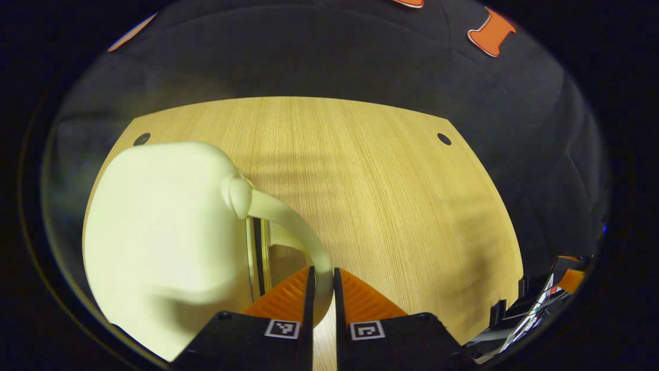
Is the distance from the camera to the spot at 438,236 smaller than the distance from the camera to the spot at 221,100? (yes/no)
Yes.
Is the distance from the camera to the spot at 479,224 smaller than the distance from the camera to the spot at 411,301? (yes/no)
No.
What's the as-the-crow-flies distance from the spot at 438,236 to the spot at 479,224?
0.157 m.
